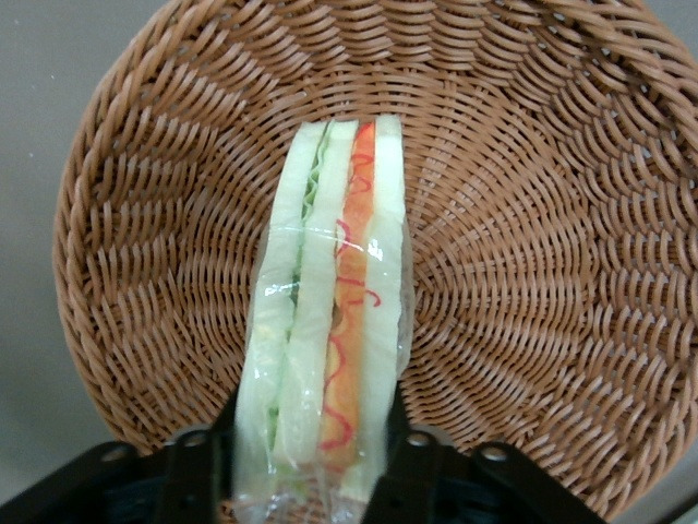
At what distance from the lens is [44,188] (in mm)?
235

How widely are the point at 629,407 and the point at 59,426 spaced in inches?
13.06

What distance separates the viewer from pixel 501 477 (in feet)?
0.322

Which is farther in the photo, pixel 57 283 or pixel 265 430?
pixel 57 283

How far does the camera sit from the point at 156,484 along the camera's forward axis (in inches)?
4.02

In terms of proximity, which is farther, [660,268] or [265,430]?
[660,268]

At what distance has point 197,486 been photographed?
0.295ft

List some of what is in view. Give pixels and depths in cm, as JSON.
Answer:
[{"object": "sandwich", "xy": [327, 328], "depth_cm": 13.2}]

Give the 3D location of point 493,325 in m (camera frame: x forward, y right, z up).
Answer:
(0.221, 0.074, -0.030)

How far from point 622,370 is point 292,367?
0.544 ft

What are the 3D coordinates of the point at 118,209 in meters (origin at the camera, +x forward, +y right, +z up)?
(0.192, -0.106, 0.027)

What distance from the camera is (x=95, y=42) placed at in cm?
21.4

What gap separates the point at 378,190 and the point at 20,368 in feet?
0.860

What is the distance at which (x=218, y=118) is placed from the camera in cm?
19.9

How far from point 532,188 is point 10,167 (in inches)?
11.01

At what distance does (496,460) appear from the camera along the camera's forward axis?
104 millimetres

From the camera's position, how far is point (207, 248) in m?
0.224

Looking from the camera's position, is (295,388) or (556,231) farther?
(556,231)
